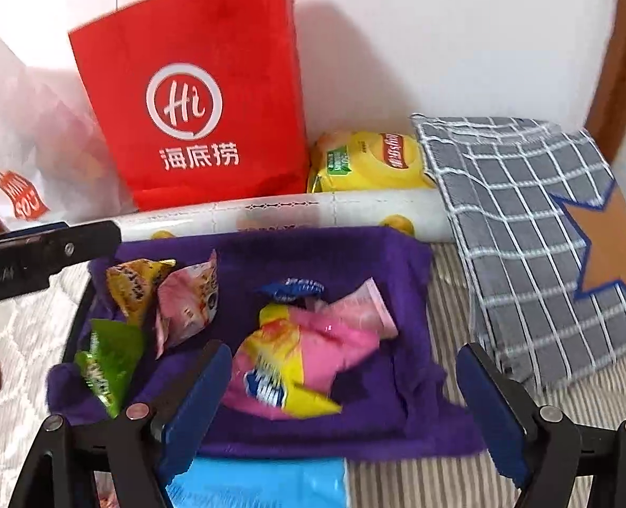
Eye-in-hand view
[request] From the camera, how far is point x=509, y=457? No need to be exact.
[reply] The camera is 6 cm from point x=509, y=457.
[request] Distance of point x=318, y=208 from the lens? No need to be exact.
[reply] Maybe 32 cm.
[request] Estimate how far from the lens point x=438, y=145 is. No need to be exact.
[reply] Close to 29 cm.
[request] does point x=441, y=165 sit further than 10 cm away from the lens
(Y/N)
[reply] Y
